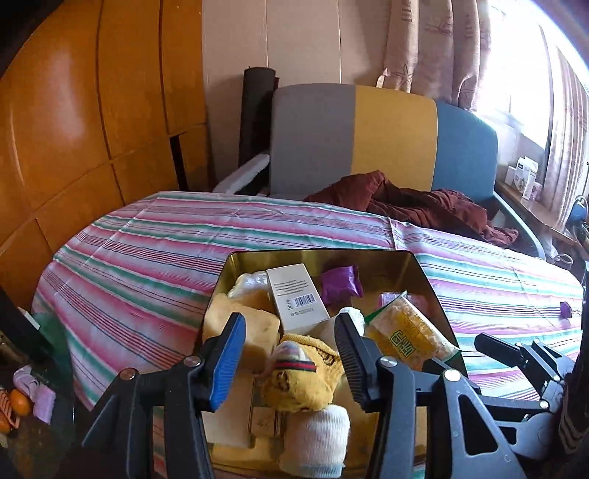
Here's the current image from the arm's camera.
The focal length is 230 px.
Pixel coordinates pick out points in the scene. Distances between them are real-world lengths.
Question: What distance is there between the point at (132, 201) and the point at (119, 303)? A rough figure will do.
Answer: 682 millimetres.

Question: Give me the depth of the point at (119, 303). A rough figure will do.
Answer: 309 millimetres.

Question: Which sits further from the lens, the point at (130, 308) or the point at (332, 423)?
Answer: The point at (130, 308).

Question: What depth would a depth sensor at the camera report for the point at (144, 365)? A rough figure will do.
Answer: 228 millimetres.

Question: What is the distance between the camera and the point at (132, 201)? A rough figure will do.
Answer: 779 millimetres.

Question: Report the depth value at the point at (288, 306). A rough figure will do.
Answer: 241 millimetres.

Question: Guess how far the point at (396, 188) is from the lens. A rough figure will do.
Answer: 589 millimetres.

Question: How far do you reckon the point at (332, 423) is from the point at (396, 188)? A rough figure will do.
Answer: 620 millimetres.

